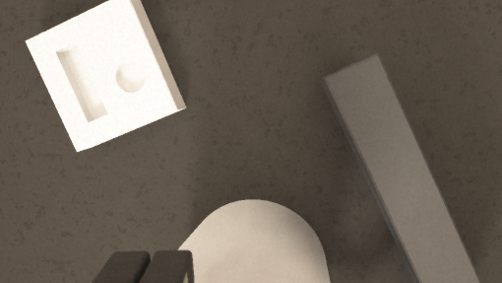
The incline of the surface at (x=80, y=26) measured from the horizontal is 0°.
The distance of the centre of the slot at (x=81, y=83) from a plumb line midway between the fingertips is 9 centimetres.
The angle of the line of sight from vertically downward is 14°.
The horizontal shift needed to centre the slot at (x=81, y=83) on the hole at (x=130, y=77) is 3 centimetres.
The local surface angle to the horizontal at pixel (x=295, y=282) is 88°.
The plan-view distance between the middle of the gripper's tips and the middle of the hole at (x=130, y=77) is 7 centimetres.
